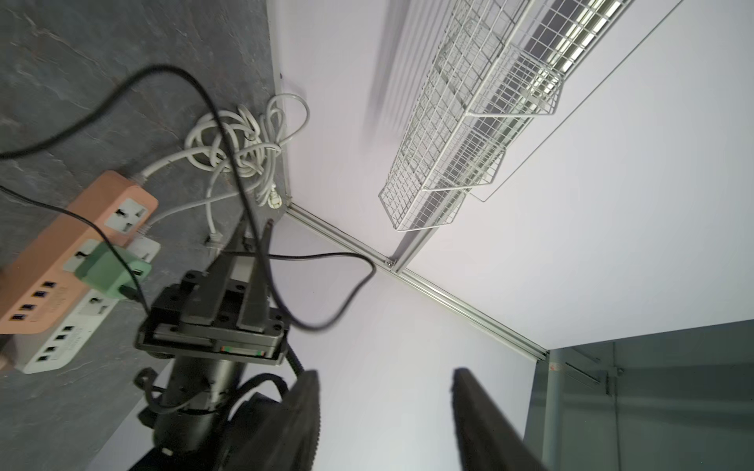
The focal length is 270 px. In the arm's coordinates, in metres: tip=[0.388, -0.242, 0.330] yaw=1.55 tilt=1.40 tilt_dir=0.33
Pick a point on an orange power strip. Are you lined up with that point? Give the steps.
Orange power strip: pixel (69, 252)
Where the gripper would land if lowered straight down: left of the image
Error right in the image ≈ -0.118 m (measured in the arm's xy plane; from this camera angle, the point appears right of the landing spot)
Error up in the image ≈ -0.161 m
Image right, in the arm's axes = (cos(yaw), sin(yaw)) = (cos(1.55), sin(1.55)) = (0.021, 1.000)
Image up, in the arm's axes = (-sin(yaw), cos(yaw)) = (-1.000, 0.021)
Move = error right × image right + error up × image up = -0.118 × (0.021, 1.000) + (-0.161) × (-1.000, 0.021) = (0.159, -0.121) m
New position = tip + move = (0.388, -0.242) + (0.159, -0.121) = (0.547, -0.363) m
Length of the move = √(0.159² + (-0.121)²) = 0.200 m
Lined up (within 0.02 m)? 0.200 ≥ 0.02, so no
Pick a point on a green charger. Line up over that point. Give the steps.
Green charger: pixel (114, 273)
Where the gripper would land if lowered straight down: left of the image
Error right in the image ≈ -0.122 m (measured in the arm's xy plane; from this camera angle, the point appears right of the landing spot)
Error up in the image ≈ -0.171 m
Image right, in the arm's axes = (cos(yaw), sin(yaw)) = (cos(1.55), sin(1.55)) = (0.021, 1.000)
Image up, in the arm's axes = (-sin(yaw), cos(yaw)) = (-1.000, 0.021)
Move = error right × image right + error up × image up = -0.122 × (0.021, 1.000) + (-0.171) × (-1.000, 0.021) = (0.168, -0.126) m
New position = tip + move = (0.388, -0.242) + (0.168, -0.126) = (0.556, -0.368) m
Length of the move = √(0.168² + (-0.126)²) = 0.210 m
Lined up already (within 0.02 m)? 0.210 ≥ 0.02, so no
